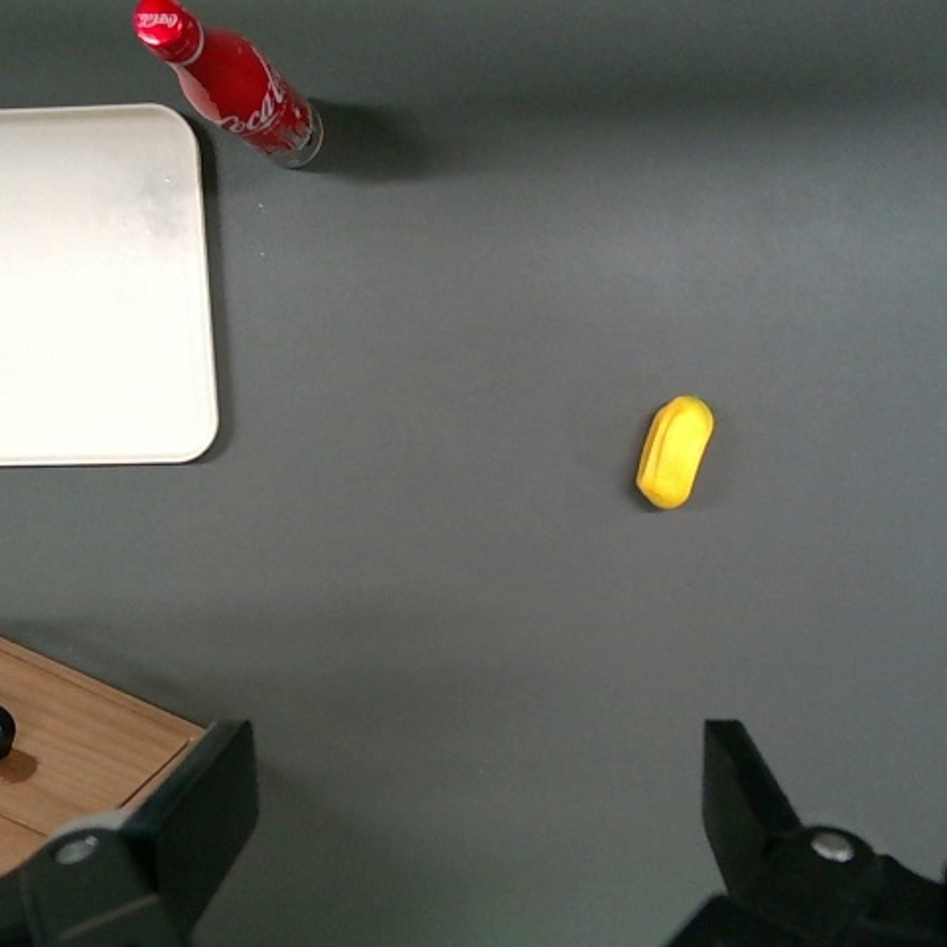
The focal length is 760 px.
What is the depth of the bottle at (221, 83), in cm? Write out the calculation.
Actual size ≈ 5.0 cm
Opposite edges: (196, 109), (256, 49)
Apparent size = √((256 - 196)² + (109 - 49)²) = 85 px
Distance from the camera = focal length × actual size / apparent size = 760 × 5.0 / 85 = 44.7 cm
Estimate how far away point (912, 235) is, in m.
0.560
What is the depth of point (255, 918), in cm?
64.9
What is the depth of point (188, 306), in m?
0.582
